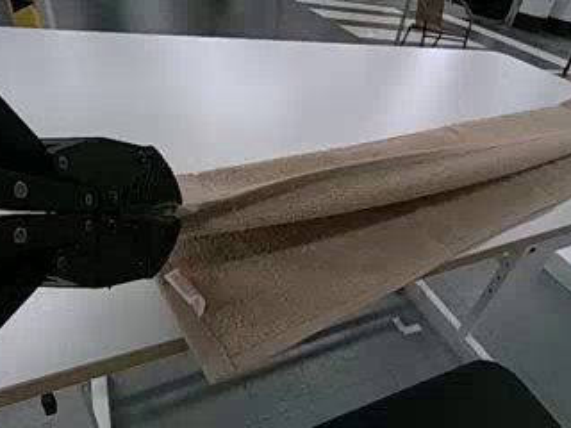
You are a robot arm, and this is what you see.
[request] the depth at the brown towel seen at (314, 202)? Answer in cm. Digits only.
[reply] 31.2
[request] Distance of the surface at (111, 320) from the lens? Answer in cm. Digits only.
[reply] 23.0
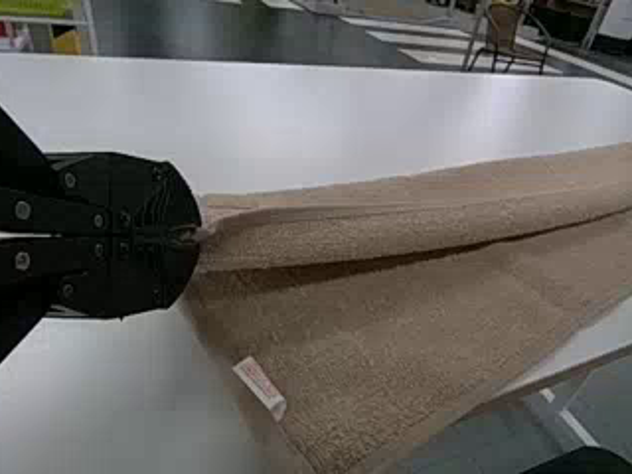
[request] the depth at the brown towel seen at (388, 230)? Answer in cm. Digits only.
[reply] 28.7
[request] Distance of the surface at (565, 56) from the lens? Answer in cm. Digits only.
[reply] 626.5
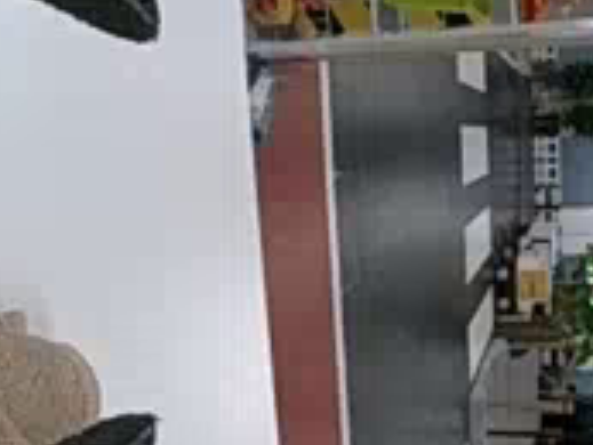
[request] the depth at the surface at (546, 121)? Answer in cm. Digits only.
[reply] 766.6
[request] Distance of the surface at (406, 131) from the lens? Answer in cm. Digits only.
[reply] 458.2
